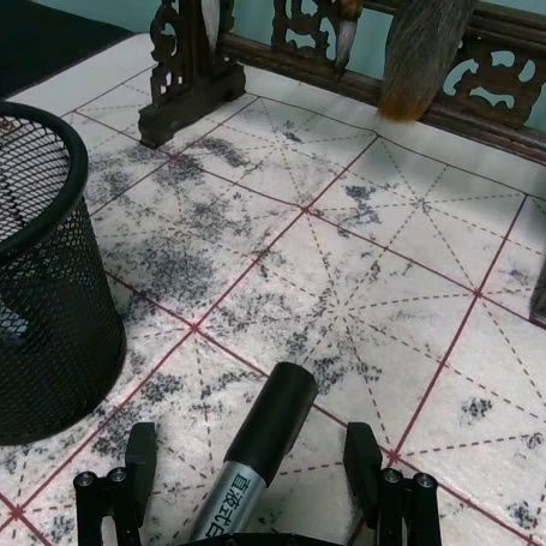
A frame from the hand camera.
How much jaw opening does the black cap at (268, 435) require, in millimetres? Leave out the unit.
19

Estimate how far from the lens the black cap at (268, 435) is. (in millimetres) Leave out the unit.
170

